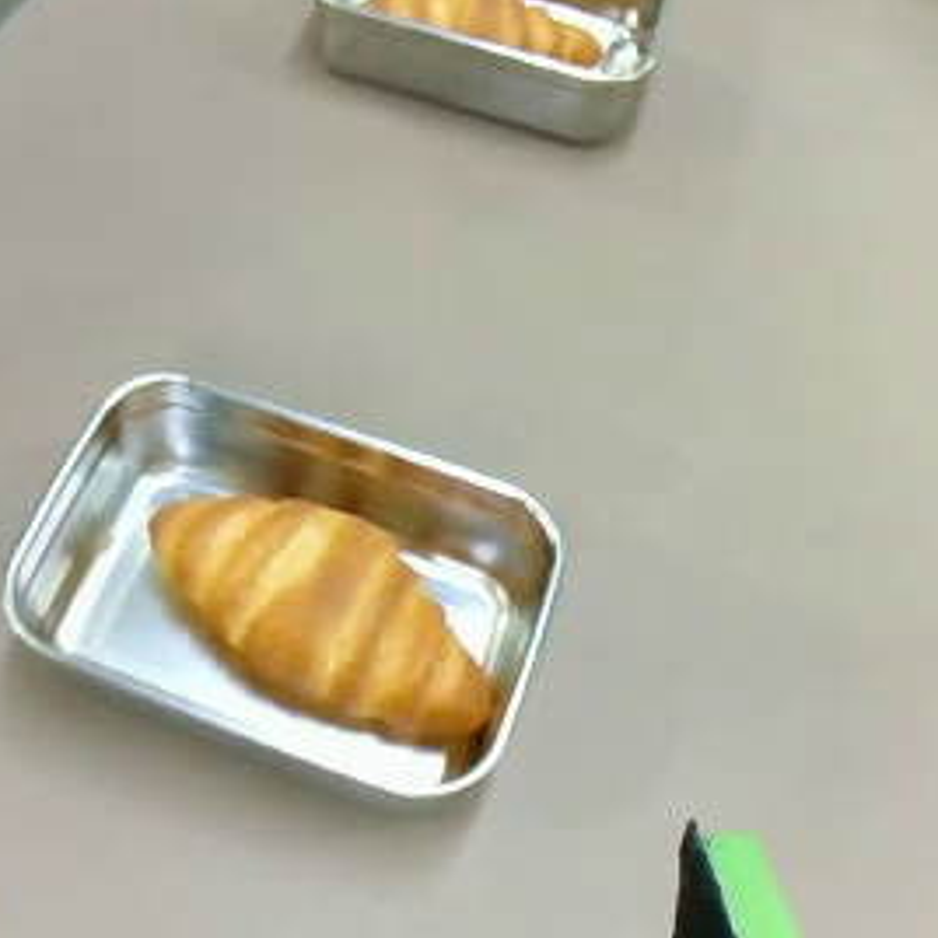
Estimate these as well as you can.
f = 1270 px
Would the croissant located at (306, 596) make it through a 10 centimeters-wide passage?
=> Yes
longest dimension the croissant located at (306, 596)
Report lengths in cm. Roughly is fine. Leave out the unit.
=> 12
